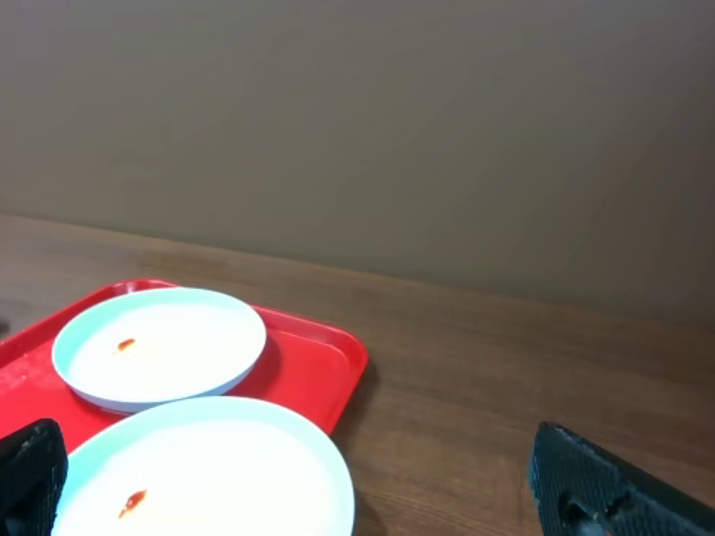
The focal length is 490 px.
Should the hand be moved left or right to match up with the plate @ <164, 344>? left
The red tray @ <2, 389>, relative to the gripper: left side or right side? left
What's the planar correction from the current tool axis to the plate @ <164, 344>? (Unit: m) left 0.126 and down 0.181
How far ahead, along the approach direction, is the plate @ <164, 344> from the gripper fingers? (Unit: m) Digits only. 0.304
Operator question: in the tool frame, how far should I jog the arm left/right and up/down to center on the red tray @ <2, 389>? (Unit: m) left 0.240 and down 0.180
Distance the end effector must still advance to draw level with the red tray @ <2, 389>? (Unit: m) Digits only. 0.237
